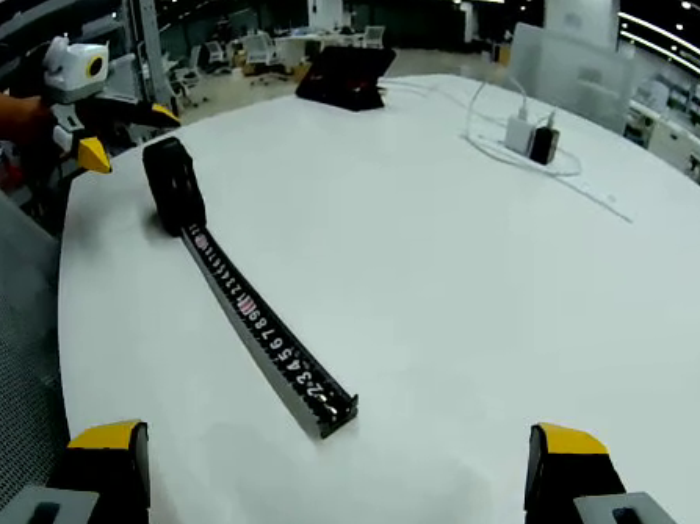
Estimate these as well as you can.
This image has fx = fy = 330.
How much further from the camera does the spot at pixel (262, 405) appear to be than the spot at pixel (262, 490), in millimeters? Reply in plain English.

Along the depth axis, the spot at pixel (262, 405) lies beyond the spot at pixel (262, 490) by 37 millimeters.

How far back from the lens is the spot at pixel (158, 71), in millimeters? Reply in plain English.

Relative to the camera, the spot at pixel (158, 71) sits at a depth of 807 millimeters.

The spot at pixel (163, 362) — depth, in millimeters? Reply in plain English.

Along the camera's viewing axis, the spot at pixel (163, 362) is 186 millimeters out.

